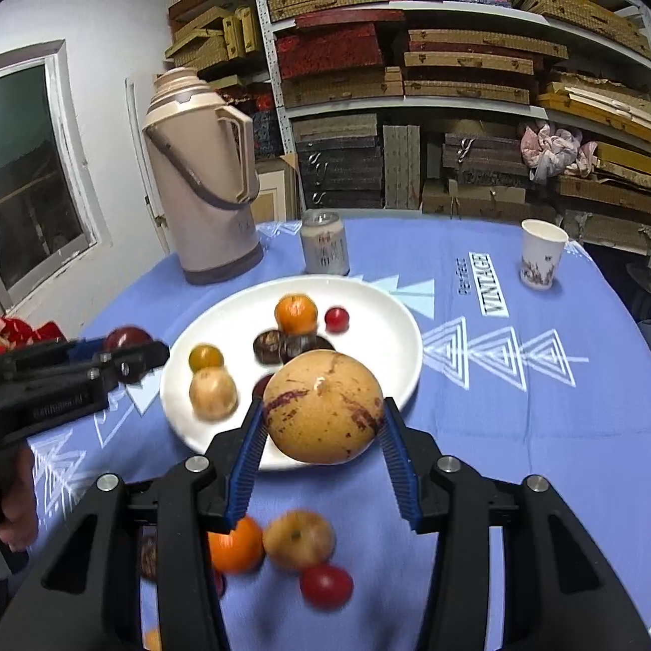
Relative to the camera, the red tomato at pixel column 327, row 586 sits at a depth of 13.0 centimeters.
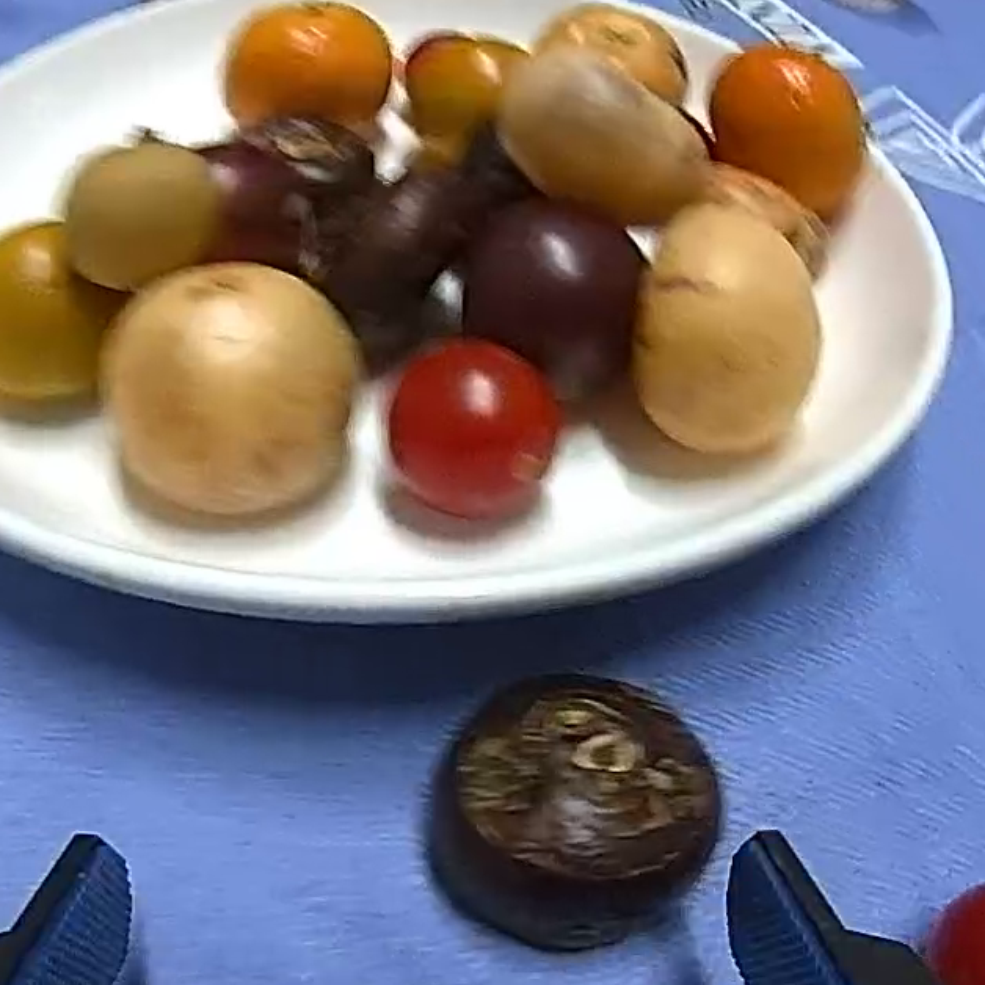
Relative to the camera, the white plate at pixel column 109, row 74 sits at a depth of 24.8 centimeters.
